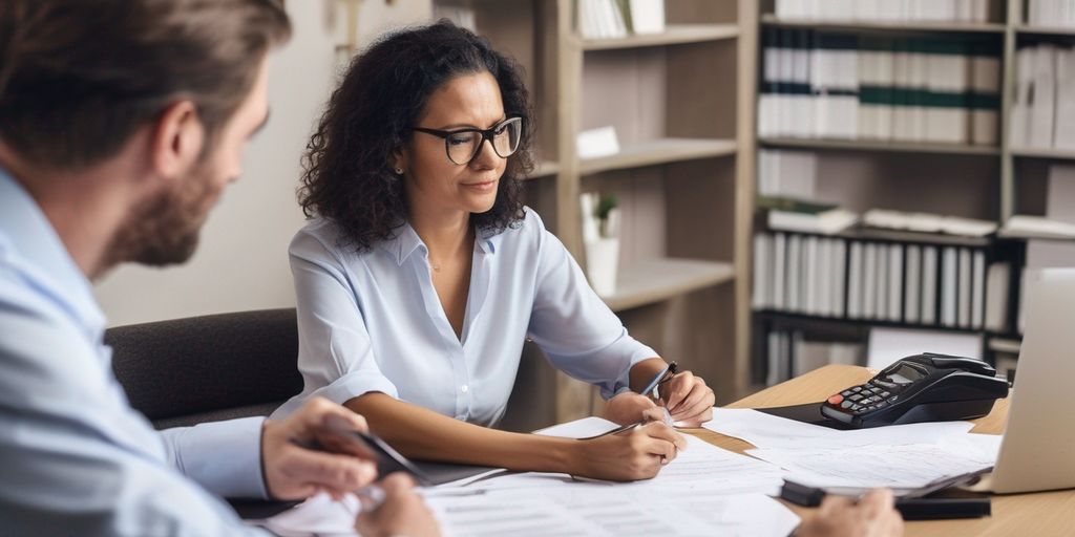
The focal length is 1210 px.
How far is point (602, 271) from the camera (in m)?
3.623
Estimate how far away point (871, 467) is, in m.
1.578
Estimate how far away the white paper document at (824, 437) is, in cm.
174.2
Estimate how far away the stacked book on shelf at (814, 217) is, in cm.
407.0
